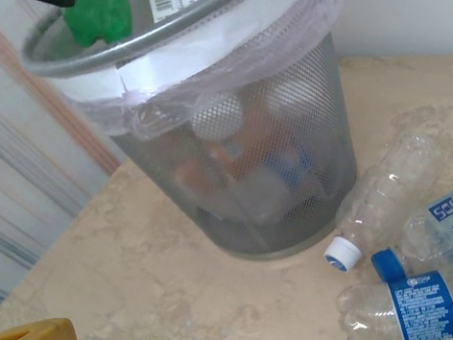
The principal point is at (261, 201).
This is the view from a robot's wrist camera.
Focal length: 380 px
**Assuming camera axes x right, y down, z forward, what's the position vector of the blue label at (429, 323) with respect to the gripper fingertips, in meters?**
(0.124, 0.057, 0.186)

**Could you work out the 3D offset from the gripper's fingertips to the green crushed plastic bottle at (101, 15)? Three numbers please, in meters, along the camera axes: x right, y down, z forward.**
(-0.136, -0.190, 0.222)

